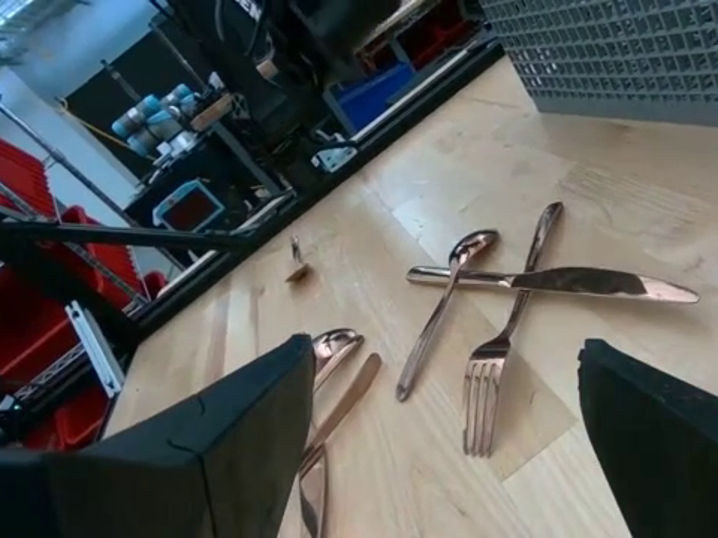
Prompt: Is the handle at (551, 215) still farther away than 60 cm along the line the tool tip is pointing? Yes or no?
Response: No.

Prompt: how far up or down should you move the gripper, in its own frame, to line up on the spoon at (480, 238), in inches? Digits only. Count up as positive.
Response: -2.0

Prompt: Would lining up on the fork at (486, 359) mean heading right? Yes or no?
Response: Yes.

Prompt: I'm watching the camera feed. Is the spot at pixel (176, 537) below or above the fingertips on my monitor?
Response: Below.

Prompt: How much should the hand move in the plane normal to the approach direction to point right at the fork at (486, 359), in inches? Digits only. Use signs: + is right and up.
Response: (1.4, -3.2)

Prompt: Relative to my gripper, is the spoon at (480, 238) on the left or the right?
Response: right

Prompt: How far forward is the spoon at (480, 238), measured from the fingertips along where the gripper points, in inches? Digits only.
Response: 10.4

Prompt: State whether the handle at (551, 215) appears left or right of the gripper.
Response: right

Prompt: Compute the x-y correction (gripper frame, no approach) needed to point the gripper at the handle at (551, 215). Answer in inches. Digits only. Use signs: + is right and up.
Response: (3.7, -1.1)

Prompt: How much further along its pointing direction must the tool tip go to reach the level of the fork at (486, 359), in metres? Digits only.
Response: 0.136

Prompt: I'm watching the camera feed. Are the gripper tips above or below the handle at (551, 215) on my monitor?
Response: Below.

